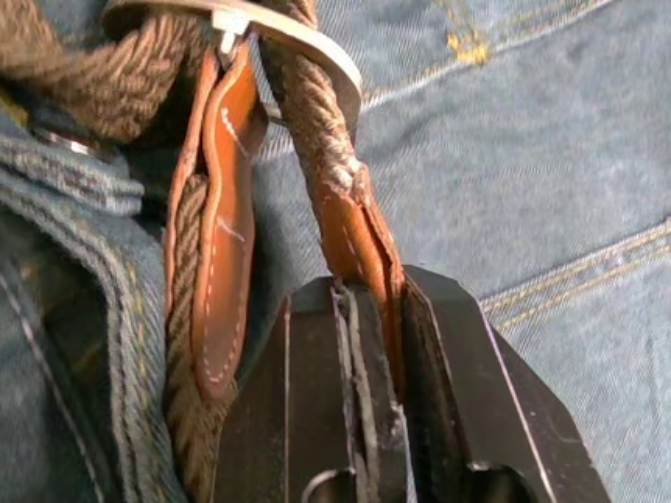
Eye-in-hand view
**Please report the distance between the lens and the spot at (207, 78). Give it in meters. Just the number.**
0.099

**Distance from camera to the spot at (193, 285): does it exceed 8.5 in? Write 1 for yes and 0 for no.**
0

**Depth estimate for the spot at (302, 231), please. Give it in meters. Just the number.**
0.138

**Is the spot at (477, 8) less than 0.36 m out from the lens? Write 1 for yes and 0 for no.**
1

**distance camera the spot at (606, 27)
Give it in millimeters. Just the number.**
217

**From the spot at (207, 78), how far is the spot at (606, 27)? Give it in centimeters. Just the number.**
17.1

